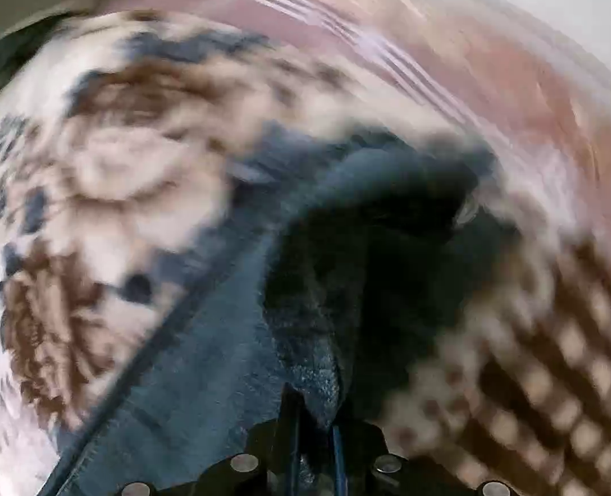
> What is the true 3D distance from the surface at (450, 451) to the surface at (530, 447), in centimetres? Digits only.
4.9
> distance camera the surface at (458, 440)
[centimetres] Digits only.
14.9
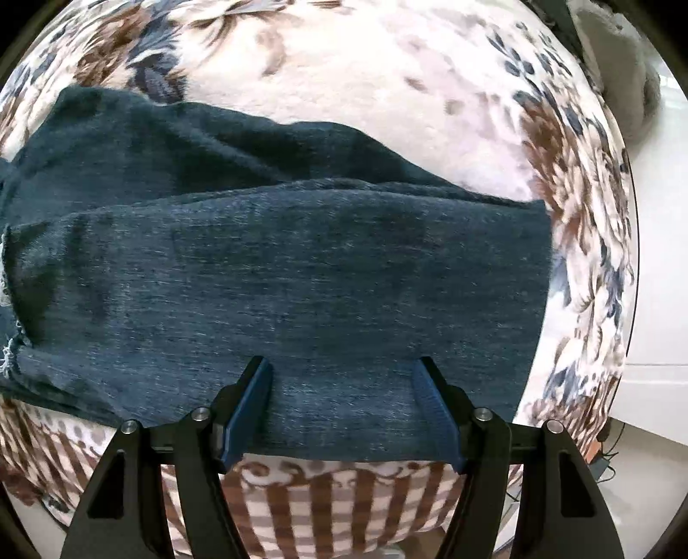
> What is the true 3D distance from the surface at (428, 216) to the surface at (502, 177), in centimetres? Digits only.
11.1
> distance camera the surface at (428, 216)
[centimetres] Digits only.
12.4
